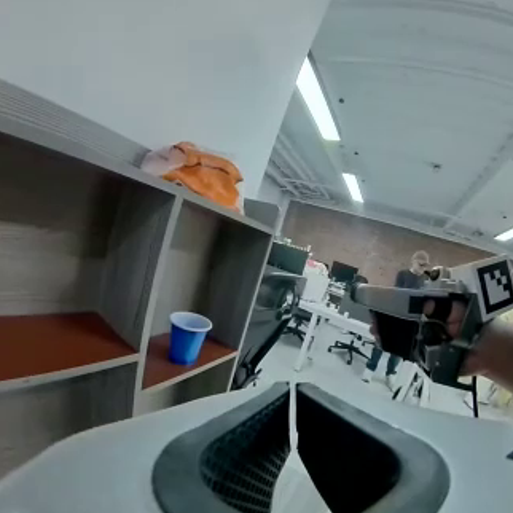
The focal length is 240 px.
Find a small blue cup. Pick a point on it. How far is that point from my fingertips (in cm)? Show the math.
Where the fingertips would meet: at (306, 377), depth ≈ 11.0 cm
Small blue cup: at (187, 336), depth ≈ 37.4 cm
Ahead = object depth - fingertip depth = 37.4 - 11.0 = 26.4 cm
Right of the fingertips ≈ -17.8 cm
Down from the fingertips ≈ 6.3 cm
Total distance = √(ahead² + right² + down²) = √(26.4² + (-17.8)² + 6.3²) = 32.5 cm
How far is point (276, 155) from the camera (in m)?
3.930
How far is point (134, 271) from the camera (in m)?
0.278
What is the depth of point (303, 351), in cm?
267.1
